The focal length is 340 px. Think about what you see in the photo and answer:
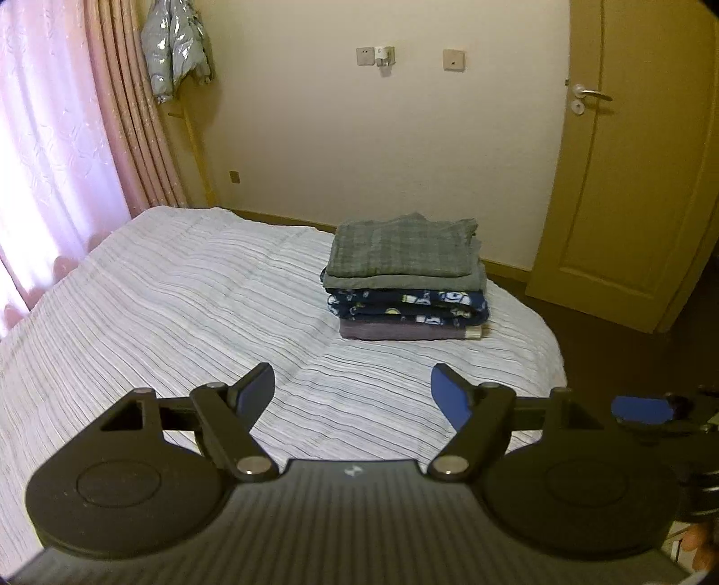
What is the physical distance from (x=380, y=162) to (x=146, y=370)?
4.429ft

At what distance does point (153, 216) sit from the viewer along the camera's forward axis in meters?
1.096

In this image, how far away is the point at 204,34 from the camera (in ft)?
4.265

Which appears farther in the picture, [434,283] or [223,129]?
[223,129]

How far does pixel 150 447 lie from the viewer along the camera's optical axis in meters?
0.058

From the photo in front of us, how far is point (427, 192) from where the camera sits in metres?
1.532

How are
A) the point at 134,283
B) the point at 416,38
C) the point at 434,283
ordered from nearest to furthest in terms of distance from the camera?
the point at 434,283 < the point at 134,283 < the point at 416,38

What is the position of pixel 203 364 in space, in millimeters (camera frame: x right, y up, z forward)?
(-322, -141, 620)

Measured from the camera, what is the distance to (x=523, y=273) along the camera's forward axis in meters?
1.547

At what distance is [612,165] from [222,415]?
1.450 metres

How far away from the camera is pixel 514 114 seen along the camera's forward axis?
1123 mm

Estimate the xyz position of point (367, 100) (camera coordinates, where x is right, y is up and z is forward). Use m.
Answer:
(0.035, 0.893, 1.344)

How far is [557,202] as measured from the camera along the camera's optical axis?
3.818 feet

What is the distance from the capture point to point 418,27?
103.8cm

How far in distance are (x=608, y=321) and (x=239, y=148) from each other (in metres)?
2.269

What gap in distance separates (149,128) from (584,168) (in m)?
2.114

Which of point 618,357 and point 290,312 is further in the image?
point 618,357

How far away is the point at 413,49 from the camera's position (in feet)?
3.651

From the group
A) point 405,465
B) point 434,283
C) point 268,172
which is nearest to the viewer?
point 405,465

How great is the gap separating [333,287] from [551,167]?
46.78 inches

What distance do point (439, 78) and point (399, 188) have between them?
0.586 m

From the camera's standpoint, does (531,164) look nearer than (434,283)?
No

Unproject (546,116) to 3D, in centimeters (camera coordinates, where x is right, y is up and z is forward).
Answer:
(76.4, 73.2, 106.2)
